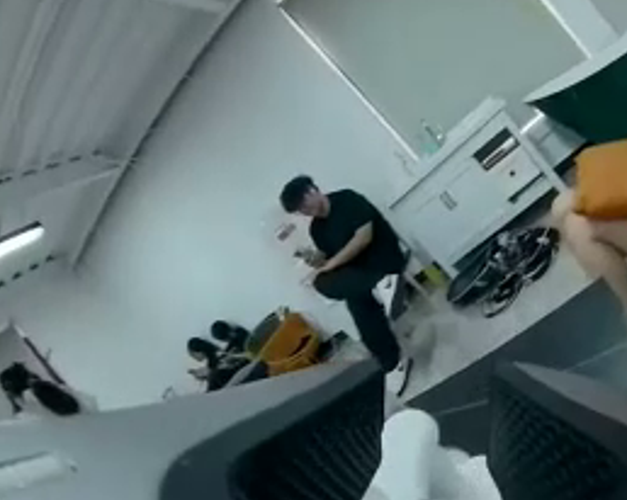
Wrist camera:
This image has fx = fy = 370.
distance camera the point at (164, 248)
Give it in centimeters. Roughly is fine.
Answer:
392 cm
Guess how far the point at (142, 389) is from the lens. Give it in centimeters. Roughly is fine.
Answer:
487 cm
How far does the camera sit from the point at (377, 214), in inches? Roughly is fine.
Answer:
90 in
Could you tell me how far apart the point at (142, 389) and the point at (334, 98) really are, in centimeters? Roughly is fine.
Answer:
438 cm
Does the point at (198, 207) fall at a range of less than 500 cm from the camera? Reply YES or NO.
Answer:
YES
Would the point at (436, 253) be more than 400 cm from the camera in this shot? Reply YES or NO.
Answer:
NO
